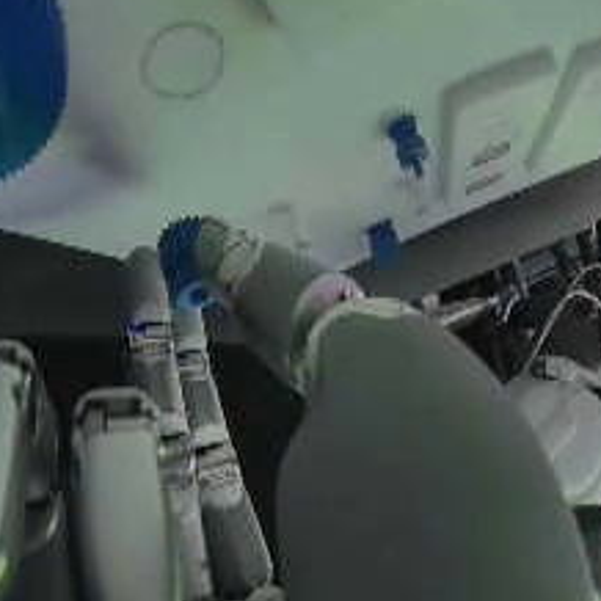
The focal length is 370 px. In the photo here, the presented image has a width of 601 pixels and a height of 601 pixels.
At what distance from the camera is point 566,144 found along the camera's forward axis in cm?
21.2

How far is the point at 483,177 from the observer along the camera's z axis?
23.0cm

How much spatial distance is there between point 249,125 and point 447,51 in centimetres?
7.8

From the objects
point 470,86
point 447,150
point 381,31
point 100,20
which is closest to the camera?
point 100,20

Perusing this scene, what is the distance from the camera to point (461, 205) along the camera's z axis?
0.899 feet

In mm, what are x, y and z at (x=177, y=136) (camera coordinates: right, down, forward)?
(-42, -48, 124)

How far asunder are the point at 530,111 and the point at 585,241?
2.293ft

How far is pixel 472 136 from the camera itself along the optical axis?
6.93 inches

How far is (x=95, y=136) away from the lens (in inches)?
4.20

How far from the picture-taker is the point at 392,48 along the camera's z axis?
0.389 feet

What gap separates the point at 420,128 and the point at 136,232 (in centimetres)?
14.0

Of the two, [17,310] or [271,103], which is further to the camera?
[17,310]

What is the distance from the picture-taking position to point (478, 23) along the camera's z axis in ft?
0.375

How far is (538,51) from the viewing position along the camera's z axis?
0.437 ft

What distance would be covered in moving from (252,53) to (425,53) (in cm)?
6.5

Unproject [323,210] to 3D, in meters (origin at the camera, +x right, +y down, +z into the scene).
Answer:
(0.014, -0.043, 0.223)

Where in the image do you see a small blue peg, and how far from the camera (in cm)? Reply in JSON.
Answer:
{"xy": [409, 139], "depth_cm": 16.1}

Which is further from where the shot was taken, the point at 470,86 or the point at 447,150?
the point at 447,150
